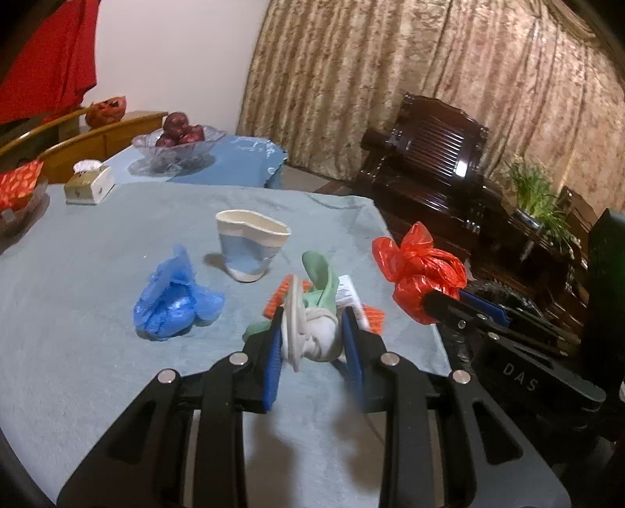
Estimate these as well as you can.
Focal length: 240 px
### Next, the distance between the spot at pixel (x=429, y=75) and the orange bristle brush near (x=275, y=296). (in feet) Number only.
6.6

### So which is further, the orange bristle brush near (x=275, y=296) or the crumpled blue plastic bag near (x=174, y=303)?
orange bristle brush

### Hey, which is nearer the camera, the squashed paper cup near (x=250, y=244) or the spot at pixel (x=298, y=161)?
squashed paper cup near (x=250, y=244)

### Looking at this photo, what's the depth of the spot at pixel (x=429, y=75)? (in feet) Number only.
4.3

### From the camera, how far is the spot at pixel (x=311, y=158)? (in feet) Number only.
7.0

